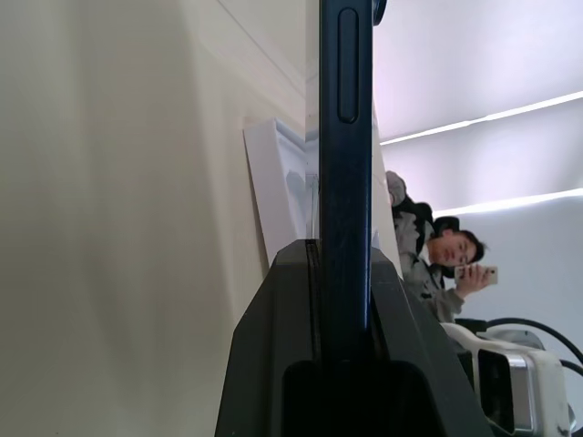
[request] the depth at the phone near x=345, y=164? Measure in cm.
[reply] 6.2
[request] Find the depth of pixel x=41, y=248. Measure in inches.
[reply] 3.9
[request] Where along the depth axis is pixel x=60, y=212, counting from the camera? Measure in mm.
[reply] 104
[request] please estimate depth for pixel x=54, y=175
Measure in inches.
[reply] 4.1
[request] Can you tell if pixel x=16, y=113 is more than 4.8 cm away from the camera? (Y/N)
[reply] Y
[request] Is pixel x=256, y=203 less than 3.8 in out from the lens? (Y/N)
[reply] N
